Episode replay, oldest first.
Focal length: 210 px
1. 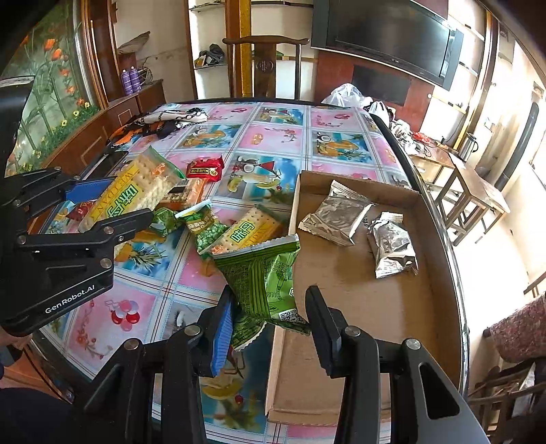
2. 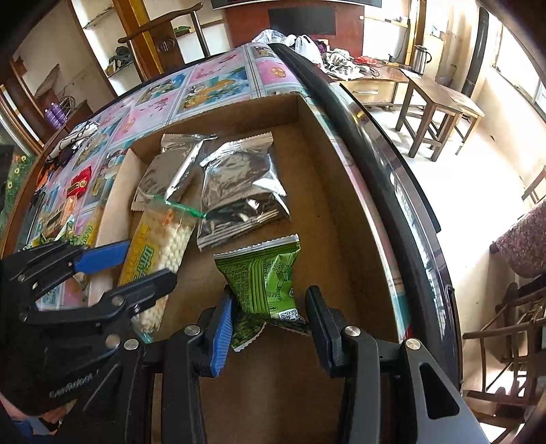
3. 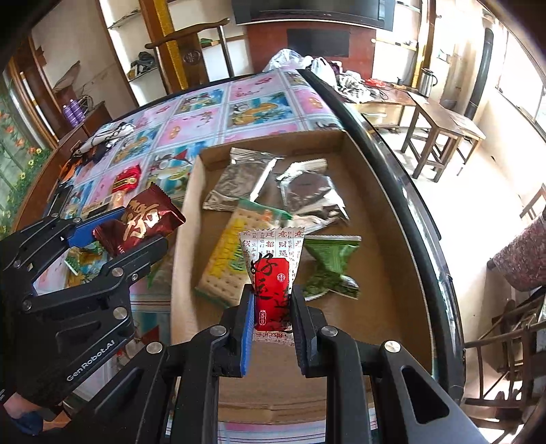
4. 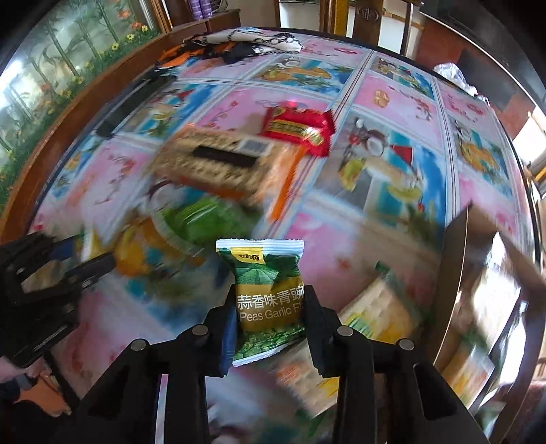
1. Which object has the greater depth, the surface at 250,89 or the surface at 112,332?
The surface at 250,89
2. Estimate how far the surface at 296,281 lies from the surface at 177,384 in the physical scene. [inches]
About 3.1 inches
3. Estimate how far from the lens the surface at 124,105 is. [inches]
About 9.8 inches
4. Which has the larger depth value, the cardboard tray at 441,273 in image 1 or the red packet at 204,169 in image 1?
The red packet
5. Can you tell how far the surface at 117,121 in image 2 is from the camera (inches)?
About 13.3 inches
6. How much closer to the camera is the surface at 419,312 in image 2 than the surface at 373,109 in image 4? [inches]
3.2 inches
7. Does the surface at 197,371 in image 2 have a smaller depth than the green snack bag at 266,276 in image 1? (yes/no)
Yes
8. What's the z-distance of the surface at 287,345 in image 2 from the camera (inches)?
About 4.7 inches
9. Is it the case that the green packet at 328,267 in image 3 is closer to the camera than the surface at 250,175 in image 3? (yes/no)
Yes
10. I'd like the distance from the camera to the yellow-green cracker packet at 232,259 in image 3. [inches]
About 7.2 inches
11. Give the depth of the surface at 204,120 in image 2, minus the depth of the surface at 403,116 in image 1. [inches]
-45.8 inches
